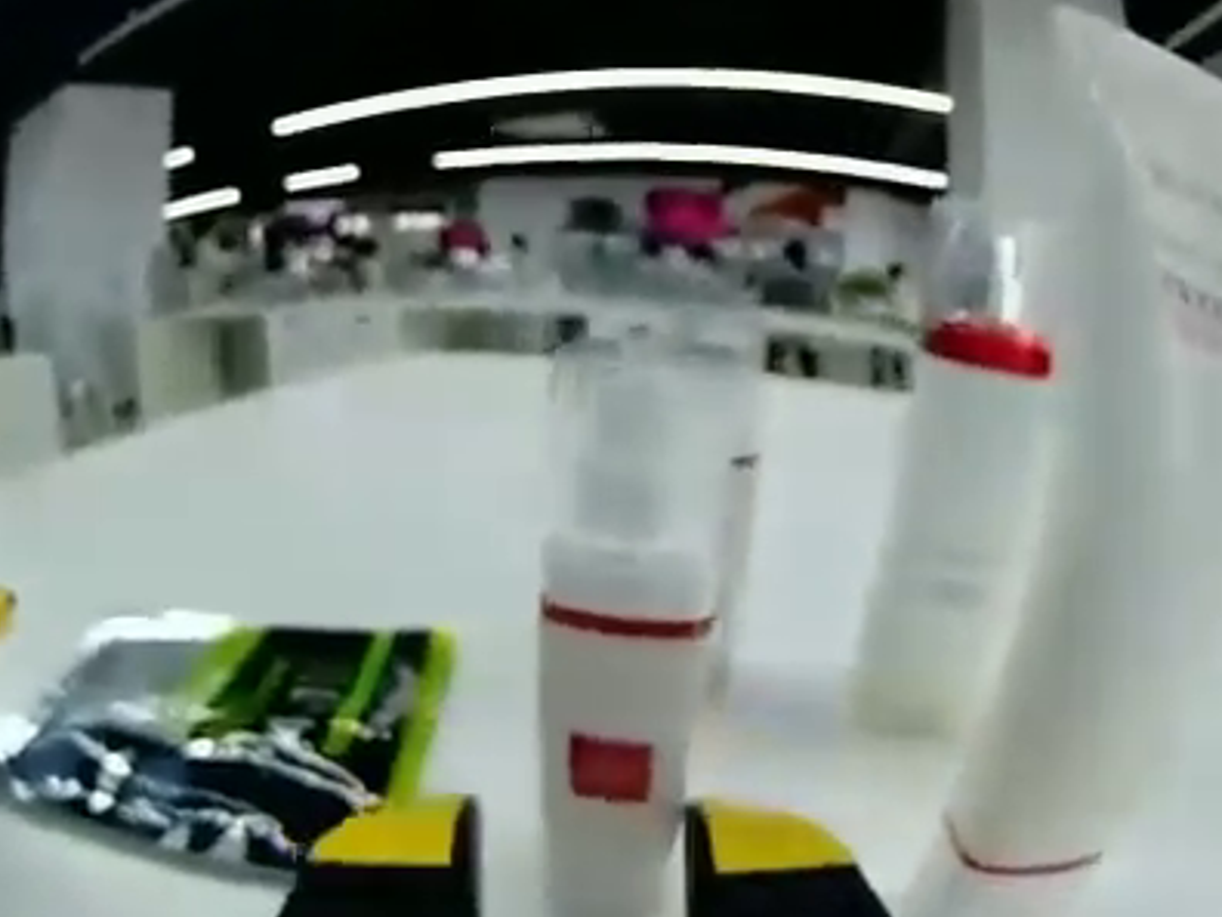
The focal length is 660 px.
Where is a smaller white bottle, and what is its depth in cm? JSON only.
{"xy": [631, 544], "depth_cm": 10.1}
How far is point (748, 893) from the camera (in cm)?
7.8
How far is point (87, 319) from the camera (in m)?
3.038
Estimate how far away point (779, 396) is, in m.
0.771
